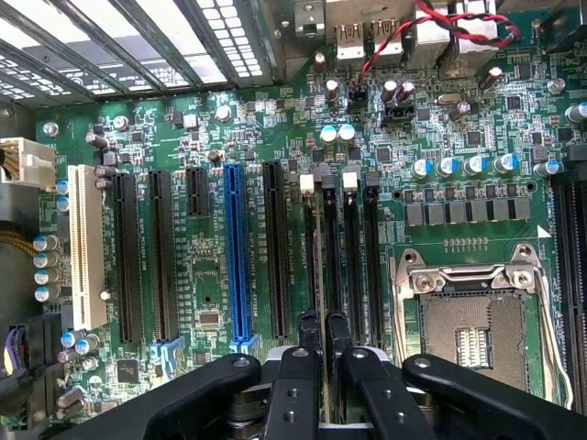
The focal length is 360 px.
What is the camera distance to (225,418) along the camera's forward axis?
9.9 cm

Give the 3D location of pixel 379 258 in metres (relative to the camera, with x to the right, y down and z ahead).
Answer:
(0.043, 0.017, 0.181)

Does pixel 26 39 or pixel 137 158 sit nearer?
pixel 26 39

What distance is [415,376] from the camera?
0.326 ft

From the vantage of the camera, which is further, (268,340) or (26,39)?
(268,340)

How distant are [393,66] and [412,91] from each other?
0.064 feet

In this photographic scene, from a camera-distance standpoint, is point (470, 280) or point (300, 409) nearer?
point (300, 409)

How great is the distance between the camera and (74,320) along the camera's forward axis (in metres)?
0.18

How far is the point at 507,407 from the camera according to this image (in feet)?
0.27

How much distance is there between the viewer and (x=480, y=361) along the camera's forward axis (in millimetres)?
178

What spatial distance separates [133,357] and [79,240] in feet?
0.23

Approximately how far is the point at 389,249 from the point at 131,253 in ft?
0.45

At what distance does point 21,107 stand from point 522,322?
288 mm

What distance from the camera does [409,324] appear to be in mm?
181

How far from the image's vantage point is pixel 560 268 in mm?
176

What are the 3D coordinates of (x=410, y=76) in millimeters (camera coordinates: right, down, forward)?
(61, -76, 185)

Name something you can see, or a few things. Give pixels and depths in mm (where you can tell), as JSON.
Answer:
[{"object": "ram", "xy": [318, 256]}, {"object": "open processor socket", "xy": [472, 324], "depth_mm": 178}]

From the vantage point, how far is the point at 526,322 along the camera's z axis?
0.581 feet
